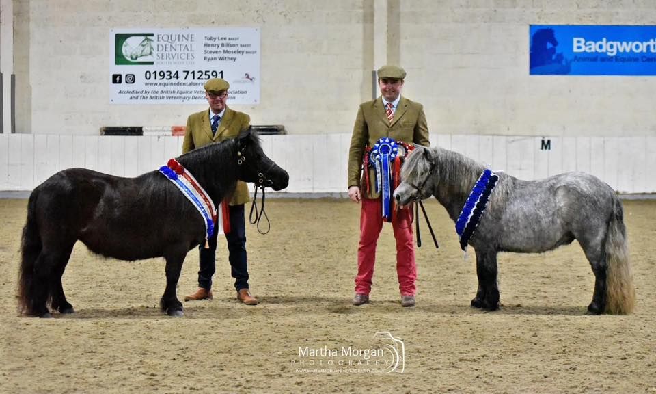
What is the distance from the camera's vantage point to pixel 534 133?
16578 millimetres

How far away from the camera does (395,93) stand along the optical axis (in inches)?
246

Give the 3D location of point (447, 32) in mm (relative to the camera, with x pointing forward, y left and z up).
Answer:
(16562, -2356, 3229)

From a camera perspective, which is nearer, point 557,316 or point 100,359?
point 100,359

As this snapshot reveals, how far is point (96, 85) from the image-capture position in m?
17.0

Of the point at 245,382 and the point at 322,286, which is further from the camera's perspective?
the point at 322,286

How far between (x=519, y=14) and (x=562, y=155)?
302 cm

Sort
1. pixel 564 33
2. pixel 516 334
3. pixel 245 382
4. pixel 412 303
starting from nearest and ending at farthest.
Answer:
pixel 245 382
pixel 516 334
pixel 412 303
pixel 564 33

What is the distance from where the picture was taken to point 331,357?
4.61m

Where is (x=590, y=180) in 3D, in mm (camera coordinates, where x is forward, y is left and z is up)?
(5895, -1837, 117)

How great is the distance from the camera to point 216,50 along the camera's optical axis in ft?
54.7

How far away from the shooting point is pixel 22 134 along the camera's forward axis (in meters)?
16.0

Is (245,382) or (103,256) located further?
(103,256)

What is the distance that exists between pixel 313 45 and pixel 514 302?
1105 cm

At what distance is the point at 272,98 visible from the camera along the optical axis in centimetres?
1675

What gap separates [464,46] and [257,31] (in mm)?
4085

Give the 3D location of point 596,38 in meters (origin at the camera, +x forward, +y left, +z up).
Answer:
(16.47, -5.25, 3.09)

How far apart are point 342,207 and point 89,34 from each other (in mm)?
6672

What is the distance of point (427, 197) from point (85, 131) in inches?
486

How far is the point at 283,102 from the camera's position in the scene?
16.8 metres

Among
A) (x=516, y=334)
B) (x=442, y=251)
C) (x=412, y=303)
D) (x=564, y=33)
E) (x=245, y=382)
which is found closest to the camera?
(x=245, y=382)

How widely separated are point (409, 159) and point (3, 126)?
13123 millimetres

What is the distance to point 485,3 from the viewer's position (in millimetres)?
16531
